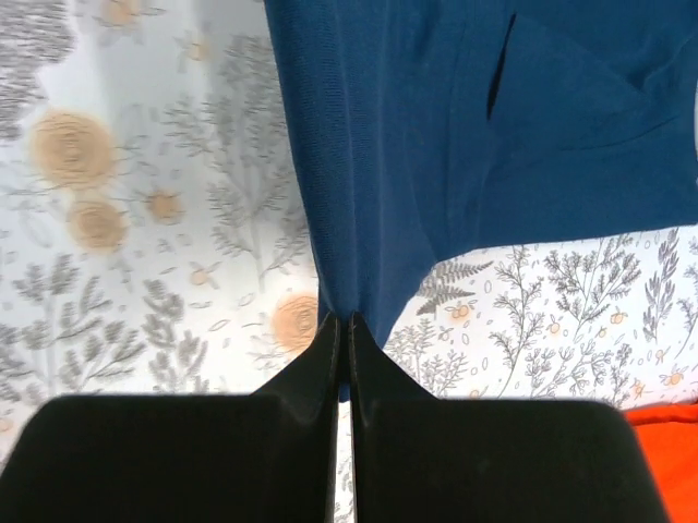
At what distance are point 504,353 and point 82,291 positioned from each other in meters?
0.311

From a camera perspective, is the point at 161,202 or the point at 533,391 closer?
the point at 161,202

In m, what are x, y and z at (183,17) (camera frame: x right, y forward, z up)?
(-0.091, 0.233, 0.137)

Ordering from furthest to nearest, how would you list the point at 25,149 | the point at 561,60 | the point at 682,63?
the point at 682,63 → the point at 561,60 → the point at 25,149

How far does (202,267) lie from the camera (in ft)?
0.884

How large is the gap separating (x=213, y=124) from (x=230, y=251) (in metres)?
0.077

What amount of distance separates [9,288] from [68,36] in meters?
0.143

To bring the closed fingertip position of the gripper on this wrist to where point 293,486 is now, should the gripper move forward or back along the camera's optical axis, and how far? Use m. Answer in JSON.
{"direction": "back", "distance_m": 0.102}

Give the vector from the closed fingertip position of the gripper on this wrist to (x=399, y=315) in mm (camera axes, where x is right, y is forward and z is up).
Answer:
(38, 166, -17)

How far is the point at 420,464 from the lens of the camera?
0.031 m

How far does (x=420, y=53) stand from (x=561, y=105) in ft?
0.375

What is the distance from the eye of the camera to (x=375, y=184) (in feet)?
0.717

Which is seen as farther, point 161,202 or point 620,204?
point 620,204

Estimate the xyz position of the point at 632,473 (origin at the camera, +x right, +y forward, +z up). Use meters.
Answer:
(0.020, 0.030, -0.015)

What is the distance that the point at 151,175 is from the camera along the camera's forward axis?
248 mm

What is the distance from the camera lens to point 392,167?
0.854 feet

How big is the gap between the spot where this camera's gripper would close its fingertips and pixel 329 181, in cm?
5.4

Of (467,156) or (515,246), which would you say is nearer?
(467,156)

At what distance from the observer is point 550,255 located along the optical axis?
342 mm

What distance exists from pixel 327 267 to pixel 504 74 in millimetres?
213

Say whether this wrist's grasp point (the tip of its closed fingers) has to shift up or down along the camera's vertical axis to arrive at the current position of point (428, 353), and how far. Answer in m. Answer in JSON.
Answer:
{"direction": "down", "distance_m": 0.049}

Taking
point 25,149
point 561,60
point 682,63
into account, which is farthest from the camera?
point 682,63

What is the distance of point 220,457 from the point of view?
3.1 cm

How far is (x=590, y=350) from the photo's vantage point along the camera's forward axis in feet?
1.253

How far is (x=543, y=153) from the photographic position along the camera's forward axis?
0.310 m

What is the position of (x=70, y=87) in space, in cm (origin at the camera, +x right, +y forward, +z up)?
(-14.9, 22.7, 9.6)
